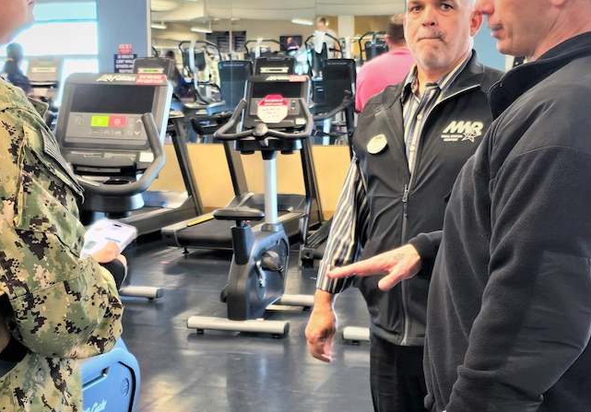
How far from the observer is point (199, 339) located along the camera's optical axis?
15.1ft

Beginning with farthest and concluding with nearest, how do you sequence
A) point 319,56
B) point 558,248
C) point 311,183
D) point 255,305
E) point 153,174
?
point 319,56, point 311,183, point 255,305, point 153,174, point 558,248

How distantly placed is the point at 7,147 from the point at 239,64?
8432mm

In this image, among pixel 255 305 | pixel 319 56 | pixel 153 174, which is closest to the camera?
pixel 153 174

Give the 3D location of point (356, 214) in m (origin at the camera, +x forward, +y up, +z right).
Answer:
(2.33, -0.02, 0.18)

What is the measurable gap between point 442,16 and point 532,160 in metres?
1.11

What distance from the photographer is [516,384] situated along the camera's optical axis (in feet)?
3.81

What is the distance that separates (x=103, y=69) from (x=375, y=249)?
9037 mm

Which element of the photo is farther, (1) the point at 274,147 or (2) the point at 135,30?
(2) the point at 135,30

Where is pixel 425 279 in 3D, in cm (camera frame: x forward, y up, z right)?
(204, -19, 33)

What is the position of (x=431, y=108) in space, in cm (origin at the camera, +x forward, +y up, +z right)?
(211, 26, 36)

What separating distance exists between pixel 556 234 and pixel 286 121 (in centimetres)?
446

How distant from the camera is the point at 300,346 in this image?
14.8 ft

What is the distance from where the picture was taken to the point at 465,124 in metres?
2.07

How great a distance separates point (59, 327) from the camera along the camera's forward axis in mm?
1154

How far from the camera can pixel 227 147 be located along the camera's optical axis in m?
6.95

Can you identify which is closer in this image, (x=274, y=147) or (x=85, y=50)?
(x=274, y=147)

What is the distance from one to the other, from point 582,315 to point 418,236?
69 cm

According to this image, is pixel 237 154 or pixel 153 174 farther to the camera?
pixel 237 154

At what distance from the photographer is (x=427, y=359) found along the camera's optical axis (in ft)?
4.90

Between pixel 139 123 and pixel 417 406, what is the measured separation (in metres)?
2.56

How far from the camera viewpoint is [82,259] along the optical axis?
122cm

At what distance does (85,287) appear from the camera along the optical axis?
46.7 inches
